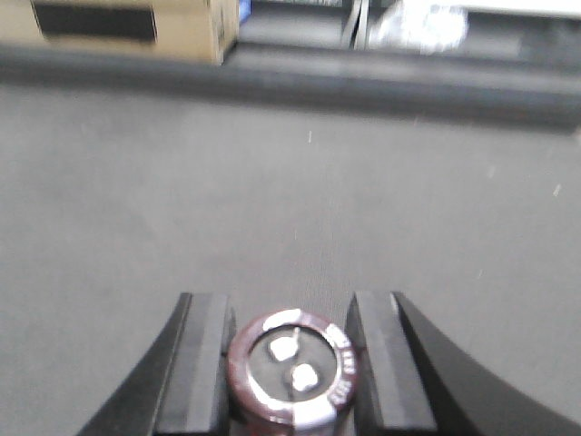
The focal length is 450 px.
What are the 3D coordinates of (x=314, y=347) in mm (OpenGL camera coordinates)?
(5, -31, -97)

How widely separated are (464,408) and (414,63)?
1072mm

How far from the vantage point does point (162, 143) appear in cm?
77.5

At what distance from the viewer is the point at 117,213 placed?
61.9 centimetres

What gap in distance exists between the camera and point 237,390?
86 millimetres

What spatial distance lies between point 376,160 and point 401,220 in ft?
0.515

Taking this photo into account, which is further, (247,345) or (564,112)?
(564,112)

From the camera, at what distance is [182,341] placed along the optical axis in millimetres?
91

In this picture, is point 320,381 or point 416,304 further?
point 416,304

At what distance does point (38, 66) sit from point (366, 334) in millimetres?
1007

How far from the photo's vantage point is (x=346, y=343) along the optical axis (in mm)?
98

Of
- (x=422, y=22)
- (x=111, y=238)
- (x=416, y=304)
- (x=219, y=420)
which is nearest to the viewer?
(x=219, y=420)

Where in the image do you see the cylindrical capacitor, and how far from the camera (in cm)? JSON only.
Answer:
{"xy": [291, 368], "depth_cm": 9.3}

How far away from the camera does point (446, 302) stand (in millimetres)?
511

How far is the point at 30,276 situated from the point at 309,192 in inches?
14.84

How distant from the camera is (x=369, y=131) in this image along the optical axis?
83.3cm

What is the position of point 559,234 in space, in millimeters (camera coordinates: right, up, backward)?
(363, -44, -608)

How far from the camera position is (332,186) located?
69.0cm
